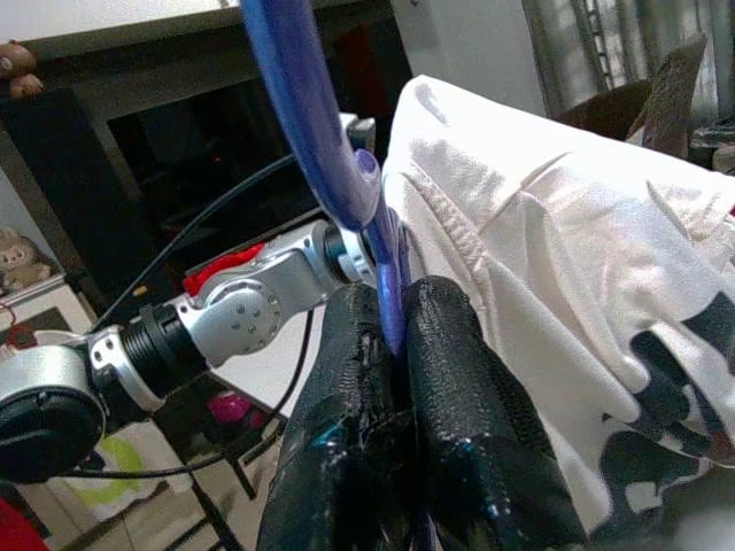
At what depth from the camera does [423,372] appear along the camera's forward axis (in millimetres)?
67

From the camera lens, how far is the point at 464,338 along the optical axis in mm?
71

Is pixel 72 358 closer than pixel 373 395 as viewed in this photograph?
No

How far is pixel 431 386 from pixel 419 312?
0.016 m

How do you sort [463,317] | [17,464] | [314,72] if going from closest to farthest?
[314,72] < [463,317] < [17,464]

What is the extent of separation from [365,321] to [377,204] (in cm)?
2.0

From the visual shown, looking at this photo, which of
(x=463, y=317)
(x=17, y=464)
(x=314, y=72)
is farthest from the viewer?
(x=17, y=464)

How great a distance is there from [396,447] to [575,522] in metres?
0.024

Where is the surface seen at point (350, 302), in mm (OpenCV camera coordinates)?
(-3, 6, 83)

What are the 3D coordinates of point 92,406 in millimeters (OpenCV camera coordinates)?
(-170, 84, 280)

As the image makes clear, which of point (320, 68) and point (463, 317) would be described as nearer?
point (320, 68)

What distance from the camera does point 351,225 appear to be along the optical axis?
2.55 inches

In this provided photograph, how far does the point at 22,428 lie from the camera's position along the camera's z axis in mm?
261

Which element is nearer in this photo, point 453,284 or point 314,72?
point 314,72

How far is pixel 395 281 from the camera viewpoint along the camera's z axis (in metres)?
0.081

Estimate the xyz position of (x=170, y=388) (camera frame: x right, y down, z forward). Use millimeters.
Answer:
(-135, 80, 312)

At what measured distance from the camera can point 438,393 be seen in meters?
0.063

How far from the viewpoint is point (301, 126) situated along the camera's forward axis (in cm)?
5.5

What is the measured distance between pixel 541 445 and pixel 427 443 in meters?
0.015

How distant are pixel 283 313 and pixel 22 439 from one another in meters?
0.167

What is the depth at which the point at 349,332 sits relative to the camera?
7.4 centimetres

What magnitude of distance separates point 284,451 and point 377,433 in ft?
0.043

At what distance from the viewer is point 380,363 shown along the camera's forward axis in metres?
0.069
